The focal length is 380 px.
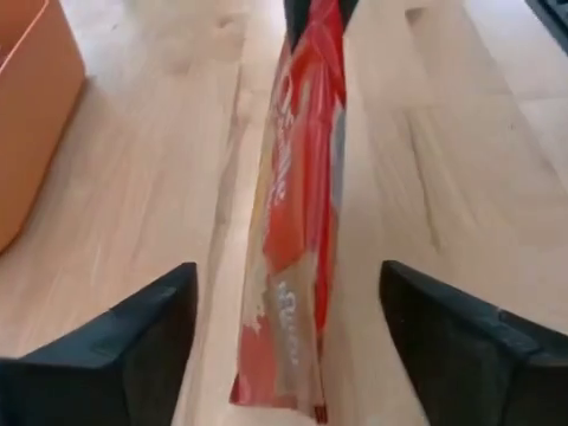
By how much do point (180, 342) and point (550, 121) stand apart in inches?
9.95

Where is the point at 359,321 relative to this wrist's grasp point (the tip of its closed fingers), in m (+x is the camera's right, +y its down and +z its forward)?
(0.032, 0.029, 0.067)

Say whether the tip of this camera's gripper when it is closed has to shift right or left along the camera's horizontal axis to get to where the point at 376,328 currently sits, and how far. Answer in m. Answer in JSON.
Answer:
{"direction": "right", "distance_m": 0.039}

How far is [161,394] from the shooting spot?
7.5 centimetres

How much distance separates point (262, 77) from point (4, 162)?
0.630 feet

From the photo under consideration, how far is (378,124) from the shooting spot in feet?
0.840

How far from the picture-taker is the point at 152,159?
26.4 cm

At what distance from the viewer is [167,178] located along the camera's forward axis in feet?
0.825

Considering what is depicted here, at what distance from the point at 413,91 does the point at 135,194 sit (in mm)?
202

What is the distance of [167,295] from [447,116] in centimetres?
23.0

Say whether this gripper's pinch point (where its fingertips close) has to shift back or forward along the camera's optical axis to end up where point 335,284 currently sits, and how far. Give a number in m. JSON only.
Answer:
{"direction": "forward", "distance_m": 0.080}

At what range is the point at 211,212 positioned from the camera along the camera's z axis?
0.749ft

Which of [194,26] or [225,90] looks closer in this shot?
[225,90]

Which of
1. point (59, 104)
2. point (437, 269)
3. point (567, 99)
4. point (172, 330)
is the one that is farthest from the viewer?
point (59, 104)

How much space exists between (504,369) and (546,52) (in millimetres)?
294

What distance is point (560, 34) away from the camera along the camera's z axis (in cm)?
28.9

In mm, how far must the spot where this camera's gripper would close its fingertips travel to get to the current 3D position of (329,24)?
82

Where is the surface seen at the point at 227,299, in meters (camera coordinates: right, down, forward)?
(-0.029, 0.044, 0.191)

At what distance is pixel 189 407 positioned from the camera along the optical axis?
162 millimetres

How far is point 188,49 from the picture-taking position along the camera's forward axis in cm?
35.4

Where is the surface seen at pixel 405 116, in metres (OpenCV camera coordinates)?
(0.079, -0.063, 0.258)

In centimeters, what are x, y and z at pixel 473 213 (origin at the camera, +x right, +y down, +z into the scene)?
(9.8, 0.0, 20.6)

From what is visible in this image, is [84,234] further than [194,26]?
No

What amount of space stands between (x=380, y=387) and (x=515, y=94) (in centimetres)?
20.9

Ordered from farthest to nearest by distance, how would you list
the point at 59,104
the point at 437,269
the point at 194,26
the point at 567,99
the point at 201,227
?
the point at 194,26 → the point at 59,104 → the point at 567,99 → the point at 201,227 → the point at 437,269

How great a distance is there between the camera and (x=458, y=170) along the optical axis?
0.736 ft
